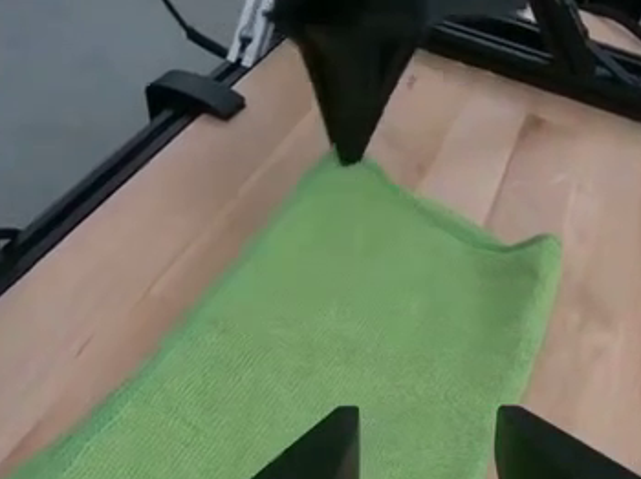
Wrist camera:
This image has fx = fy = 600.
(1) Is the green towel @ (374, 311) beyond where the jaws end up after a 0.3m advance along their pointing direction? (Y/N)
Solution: N.
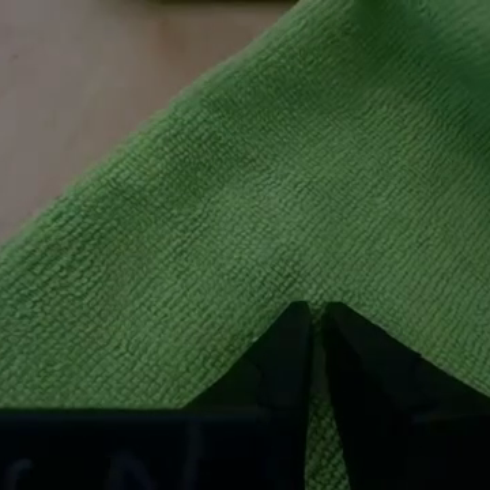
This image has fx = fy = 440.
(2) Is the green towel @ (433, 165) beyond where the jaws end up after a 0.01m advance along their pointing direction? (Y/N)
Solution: Y.
